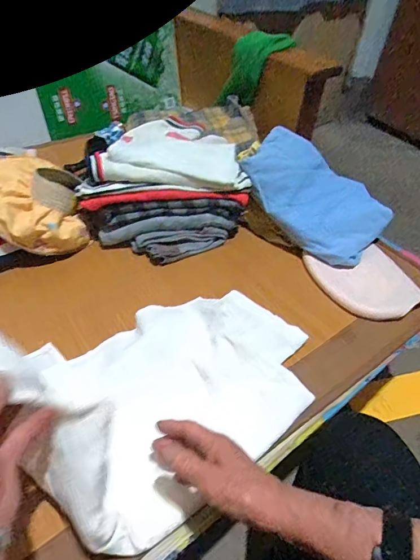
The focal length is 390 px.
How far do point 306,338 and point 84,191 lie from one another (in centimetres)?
44.0

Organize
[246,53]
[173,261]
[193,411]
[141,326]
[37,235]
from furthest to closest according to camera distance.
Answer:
1. [246,53]
2. [173,261]
3. [37,235]
4. [141,326]
5. [193,411]

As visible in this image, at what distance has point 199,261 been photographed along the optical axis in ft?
2.398

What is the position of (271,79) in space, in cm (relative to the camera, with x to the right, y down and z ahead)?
(13.6, -44.5, 86.5)

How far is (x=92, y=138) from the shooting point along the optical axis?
97.4cm

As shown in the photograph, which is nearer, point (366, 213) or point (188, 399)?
point (188, 399)

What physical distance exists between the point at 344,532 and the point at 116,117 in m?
1.094

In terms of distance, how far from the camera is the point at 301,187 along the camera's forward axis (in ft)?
2.384

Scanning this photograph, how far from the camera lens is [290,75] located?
825 mm

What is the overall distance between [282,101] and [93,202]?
48.7 centimetres

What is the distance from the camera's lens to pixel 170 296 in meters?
0.683

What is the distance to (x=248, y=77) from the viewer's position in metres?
0.895

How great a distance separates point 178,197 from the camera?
68.9cm

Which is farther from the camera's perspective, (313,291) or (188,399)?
(313,291)

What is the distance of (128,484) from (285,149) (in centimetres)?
59.7

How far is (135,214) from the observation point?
69.5cm

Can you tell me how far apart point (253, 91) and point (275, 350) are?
0.649 metres

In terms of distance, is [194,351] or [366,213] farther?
[366,213]

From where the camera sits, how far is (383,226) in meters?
0.731

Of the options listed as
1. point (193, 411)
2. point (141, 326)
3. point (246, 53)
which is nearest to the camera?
point (193, 411)

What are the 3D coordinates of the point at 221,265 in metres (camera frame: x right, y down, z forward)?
(0.020, -0.028, 0.723)

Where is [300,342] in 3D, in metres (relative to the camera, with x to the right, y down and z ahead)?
(0.132, 0.093, 0.572)

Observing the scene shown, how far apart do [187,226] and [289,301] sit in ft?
0.758
